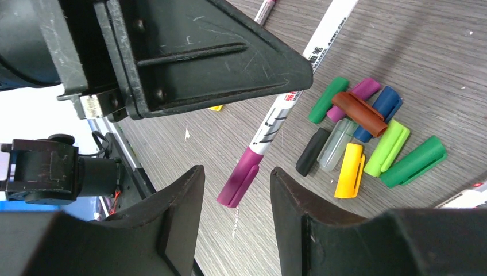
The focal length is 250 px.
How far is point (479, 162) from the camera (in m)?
0.144
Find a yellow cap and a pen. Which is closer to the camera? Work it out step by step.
Yellow cap: pixel (354, 158), depth ≈ 18.0 cm
Pen: pixel (283, 103), depth ≈ 12.7 cm
Comparison: 12.7 < 18.0
Closer to the camera: pen
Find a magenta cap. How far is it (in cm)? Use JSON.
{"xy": [367, 86], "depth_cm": 18.0}
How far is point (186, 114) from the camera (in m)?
0.335
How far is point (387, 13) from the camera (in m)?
0.188
